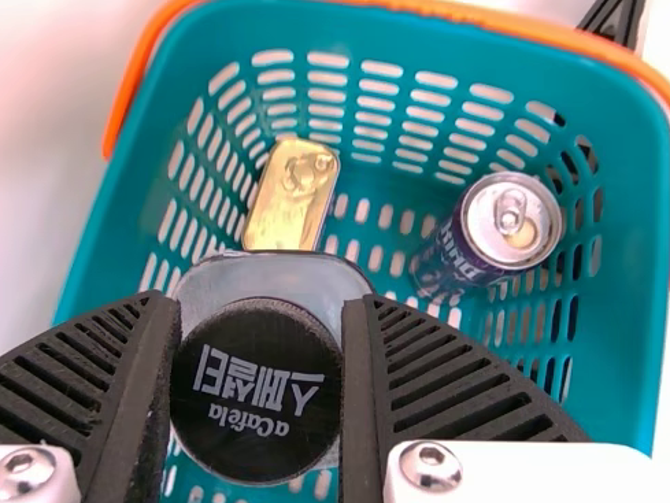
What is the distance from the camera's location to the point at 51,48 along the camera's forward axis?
13.99 inches

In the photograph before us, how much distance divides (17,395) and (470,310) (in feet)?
1.251

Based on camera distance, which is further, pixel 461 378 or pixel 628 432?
pixel 628 432

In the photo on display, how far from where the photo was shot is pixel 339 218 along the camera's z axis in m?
0.448

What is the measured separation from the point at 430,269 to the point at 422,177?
0.098 meters

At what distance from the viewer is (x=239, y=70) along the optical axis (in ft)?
1.076

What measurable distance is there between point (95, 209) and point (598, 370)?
244mm

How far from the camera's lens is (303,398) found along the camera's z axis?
10.9 centimetres

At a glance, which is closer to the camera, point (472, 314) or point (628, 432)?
point (628, 432)

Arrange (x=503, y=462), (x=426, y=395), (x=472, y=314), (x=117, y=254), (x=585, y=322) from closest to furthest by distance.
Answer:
(x=503, y=462) < (x=426, y=395) < (x=117, y=254) < (x=585, y=322) < (x=472, y=314)

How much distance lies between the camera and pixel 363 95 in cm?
35.9

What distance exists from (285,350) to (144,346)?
0.028m

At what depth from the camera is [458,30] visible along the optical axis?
0.293 meters

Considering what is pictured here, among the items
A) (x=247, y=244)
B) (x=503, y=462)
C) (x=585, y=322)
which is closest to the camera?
(x=503, y=462)

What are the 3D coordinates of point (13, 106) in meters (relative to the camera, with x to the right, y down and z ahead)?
(-0.216, -0.098, 0.344)

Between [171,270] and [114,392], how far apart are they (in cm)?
24.1

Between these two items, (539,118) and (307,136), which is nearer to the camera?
(539,118)

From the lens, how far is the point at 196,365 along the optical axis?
0.109 meters

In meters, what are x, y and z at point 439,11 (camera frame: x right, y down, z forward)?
(0.055, -0.128, 0.290)

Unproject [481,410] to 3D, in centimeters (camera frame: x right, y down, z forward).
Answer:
(2.3, 2.5, 8.5)

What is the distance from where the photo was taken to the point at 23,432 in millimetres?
77

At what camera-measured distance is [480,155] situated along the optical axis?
386mm

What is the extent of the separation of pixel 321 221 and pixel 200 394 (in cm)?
29.5
